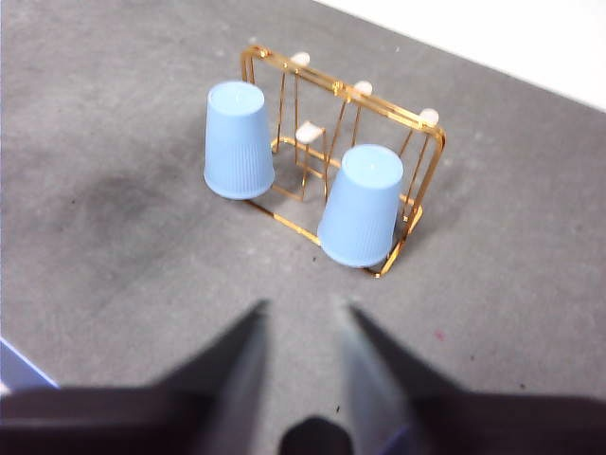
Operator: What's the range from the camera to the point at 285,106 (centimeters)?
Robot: 64.8
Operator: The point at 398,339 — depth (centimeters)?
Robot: 44.3
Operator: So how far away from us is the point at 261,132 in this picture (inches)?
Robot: 16.4
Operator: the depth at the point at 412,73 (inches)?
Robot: 28.2
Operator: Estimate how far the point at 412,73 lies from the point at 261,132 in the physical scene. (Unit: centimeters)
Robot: 40.5
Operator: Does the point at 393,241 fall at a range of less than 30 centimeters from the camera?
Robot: No
